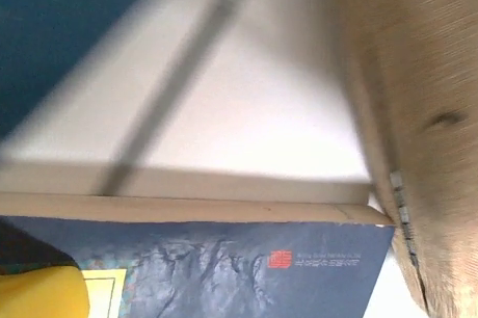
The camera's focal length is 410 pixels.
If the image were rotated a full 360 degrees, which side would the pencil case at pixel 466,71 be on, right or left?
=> Right
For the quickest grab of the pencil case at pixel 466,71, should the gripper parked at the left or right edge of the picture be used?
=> Right
